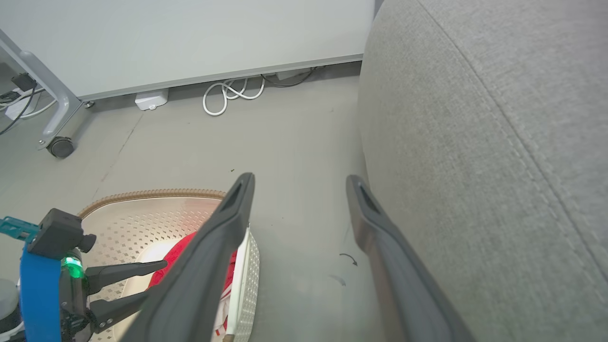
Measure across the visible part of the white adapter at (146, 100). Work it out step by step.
Physical size ≈ 10.0 cm
Edges: (135, 102), (168, 97)
Size in the image = √((168 − 135)² + (102 − 97)²) = 33 px
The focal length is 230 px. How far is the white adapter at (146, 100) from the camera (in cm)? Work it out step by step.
Depth = focal length × physical size ÷ size in the image = 230 × 10.0 ÷ 33 = 69.7 cm
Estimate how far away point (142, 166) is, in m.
0.60
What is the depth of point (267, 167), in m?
0.55
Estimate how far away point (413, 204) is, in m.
0.19
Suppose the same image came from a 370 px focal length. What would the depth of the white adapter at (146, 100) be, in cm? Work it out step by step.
Depth = focal length × physical size ÷ size in the image = 370 × 10.0 ÷ 33 = 112.1 cm
